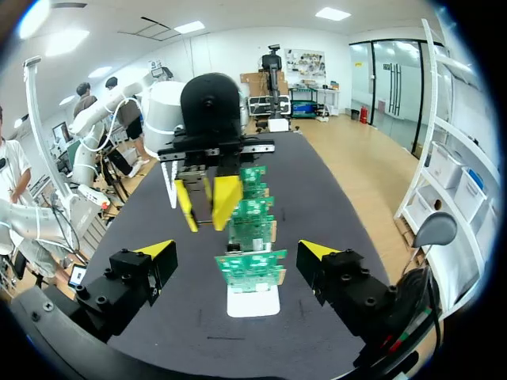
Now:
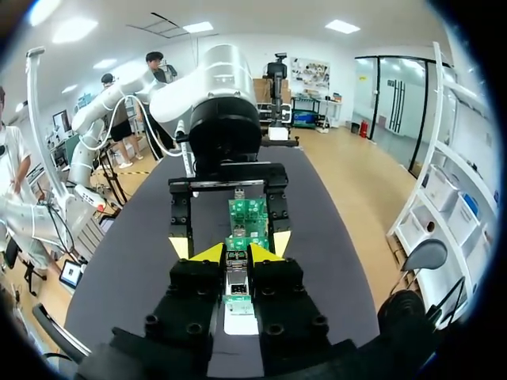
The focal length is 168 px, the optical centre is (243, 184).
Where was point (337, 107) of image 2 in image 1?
[336, 95]
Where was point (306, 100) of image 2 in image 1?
[304, 90]
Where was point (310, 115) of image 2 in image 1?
[309, 105]
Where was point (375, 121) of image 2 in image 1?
[374, 106]
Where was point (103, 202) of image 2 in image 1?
[106, 199]
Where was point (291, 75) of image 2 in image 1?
[286, 67]
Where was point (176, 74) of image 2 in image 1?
[172, 75]
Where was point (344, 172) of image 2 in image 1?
[348, 158]
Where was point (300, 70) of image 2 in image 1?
[295, 61]
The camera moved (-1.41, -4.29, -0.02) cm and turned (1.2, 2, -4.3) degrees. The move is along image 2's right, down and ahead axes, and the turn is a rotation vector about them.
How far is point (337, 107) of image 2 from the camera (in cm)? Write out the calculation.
Match in image 1: (336, 95)
Lens distortion: too large to triangulate
Estimated depth: about 342.3 cm
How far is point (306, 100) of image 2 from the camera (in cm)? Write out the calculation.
Match in image 1: (304, 90)
Lens distortion: too large to triangulate
Estimated depth: about 333.3 cm
